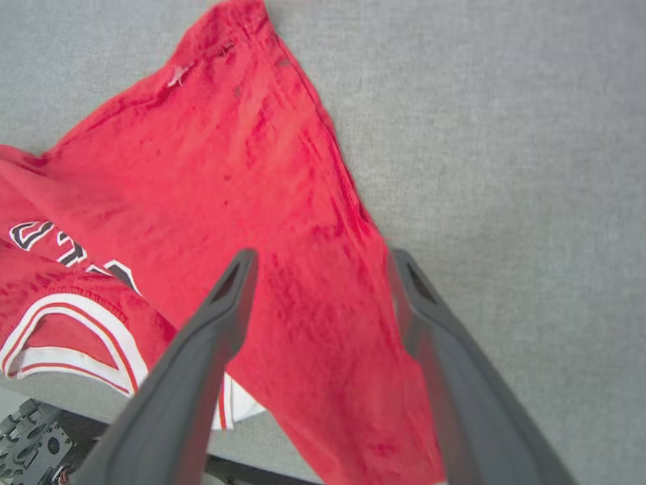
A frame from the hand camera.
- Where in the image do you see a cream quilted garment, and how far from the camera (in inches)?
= Not found.
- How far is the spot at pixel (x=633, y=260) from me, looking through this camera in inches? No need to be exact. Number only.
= 7
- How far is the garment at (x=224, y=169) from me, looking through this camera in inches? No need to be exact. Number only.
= 9
